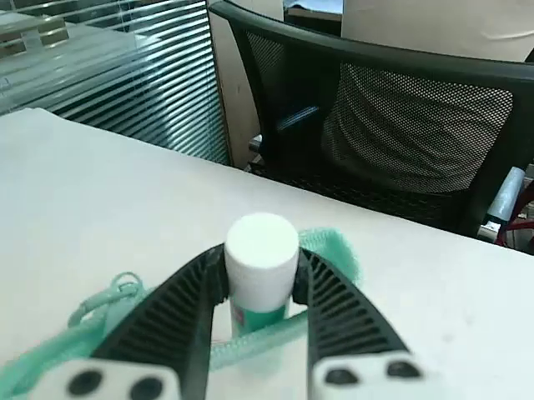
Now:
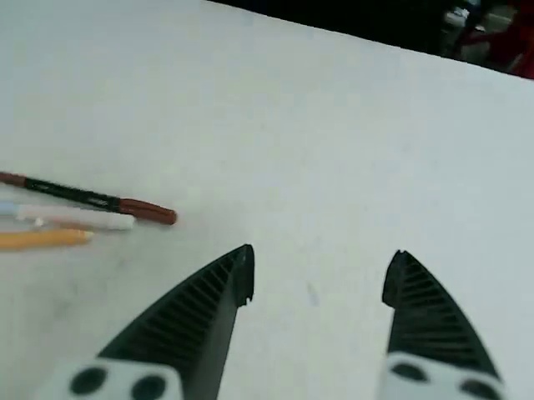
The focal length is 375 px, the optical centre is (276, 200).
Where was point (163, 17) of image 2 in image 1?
[243, 192]
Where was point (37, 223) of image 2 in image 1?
hidden
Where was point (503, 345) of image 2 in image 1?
out of view
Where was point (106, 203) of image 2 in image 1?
hidden
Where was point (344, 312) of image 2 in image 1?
out of view
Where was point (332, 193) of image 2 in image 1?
hidden
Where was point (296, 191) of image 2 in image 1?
hidden
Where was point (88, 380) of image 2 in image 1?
on the gripper
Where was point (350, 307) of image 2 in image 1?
out of view
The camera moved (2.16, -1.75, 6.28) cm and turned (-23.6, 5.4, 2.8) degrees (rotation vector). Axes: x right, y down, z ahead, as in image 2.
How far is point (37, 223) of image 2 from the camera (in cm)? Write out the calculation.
In image 1: hidden, so can't triangulate
Depth ≈ 27.3 cm
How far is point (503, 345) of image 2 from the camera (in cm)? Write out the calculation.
In image 1: out of view, so can't triangulate
Depth ≈ 26.9 cm
